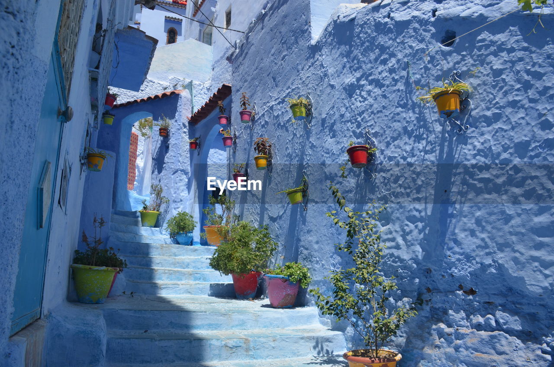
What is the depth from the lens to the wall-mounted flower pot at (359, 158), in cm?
512.5
